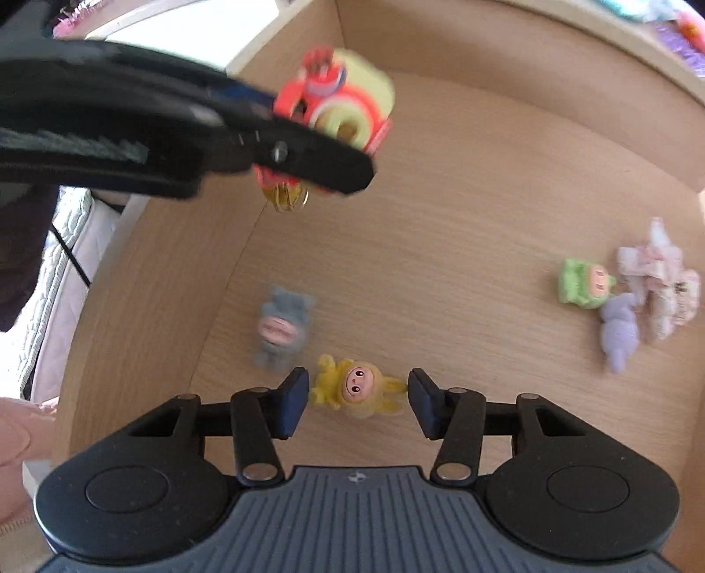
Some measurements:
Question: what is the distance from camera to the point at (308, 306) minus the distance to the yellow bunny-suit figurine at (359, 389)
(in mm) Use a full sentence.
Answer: The camera's distance to the point at (308, 306) is greater than its distance to the yellow bunny-suit figurine at (359, 389) by 54 millimetres.

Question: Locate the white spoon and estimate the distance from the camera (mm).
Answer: I don't see a white spoon.

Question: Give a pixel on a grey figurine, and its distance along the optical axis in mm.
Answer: (282, 326), 172 millimetres

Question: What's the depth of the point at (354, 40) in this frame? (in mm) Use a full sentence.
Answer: From the lens, the point at (354, 40) is about 215 millimetres away.

